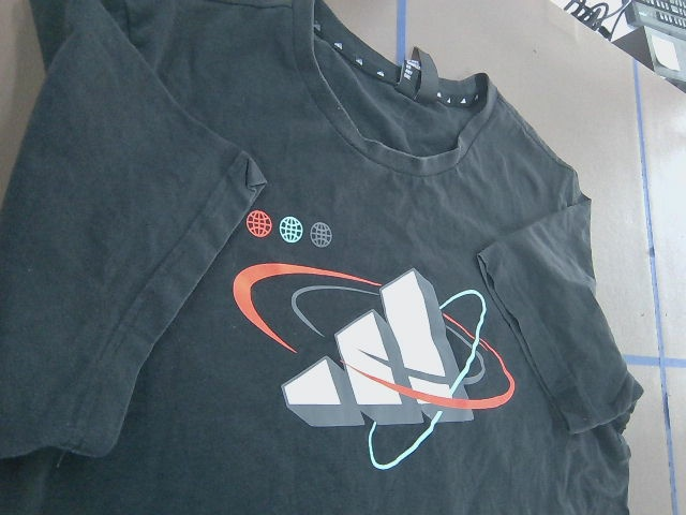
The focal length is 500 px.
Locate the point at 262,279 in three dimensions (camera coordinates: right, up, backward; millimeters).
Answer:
(-52, -12, -321)

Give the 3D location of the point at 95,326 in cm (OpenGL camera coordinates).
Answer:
(-12.7, -3.4, -25.6)

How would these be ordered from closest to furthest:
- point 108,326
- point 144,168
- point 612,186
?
1. point 108,326
2. point 144,168
3. point 612,186

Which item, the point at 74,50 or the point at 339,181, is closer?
the point at 74,50

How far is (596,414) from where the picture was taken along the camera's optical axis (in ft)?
1.452

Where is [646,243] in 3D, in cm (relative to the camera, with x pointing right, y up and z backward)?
(36.9, 2.1, -60.5)

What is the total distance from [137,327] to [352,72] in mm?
244

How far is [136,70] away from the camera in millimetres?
290

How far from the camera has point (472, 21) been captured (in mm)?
485

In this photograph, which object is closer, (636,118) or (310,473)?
(310,473)

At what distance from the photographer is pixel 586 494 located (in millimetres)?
462

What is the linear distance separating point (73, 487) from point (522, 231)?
0.389 m

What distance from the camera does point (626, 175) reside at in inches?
23.84

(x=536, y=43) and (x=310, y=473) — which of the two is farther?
(x=536, y=43)

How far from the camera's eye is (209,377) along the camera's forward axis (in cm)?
29.3

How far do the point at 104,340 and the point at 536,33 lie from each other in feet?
1.734

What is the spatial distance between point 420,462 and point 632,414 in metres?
0.301

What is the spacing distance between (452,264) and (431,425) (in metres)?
0.129

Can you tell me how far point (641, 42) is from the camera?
2.479 feet

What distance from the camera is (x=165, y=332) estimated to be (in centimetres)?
28.3

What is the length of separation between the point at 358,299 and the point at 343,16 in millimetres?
226

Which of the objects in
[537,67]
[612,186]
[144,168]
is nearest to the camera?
[144,168]

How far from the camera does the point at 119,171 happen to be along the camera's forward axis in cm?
27.6
